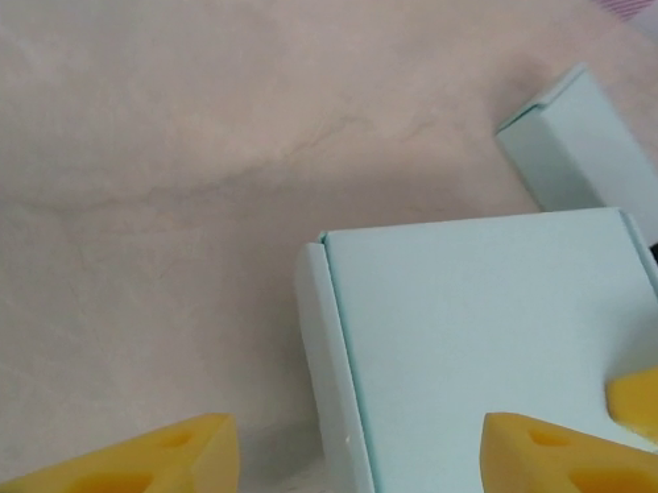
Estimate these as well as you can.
Operator: What's the distance between the surface at 112,282 and the surface at 66,447? Use a full sentence.
Robot: From the surface at 112,282 to the surface at 66,447 it is 60 millimeters.
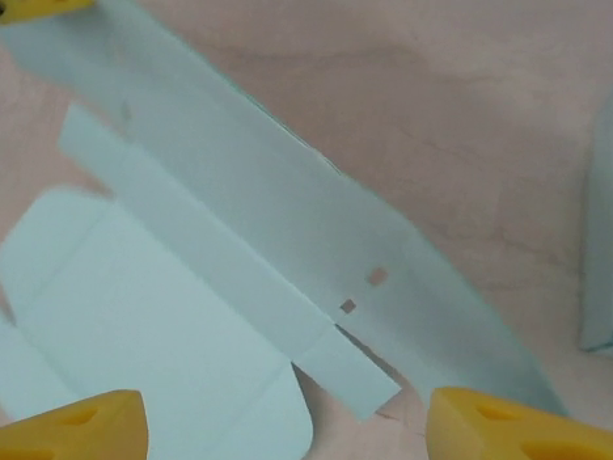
Operator: What's the distance between the surface at 237,427 and the surface at 520,455? Use a full sentence.
Robot: From the surface at 237,427 to the surface at 520,455 it is 240 millimeters.
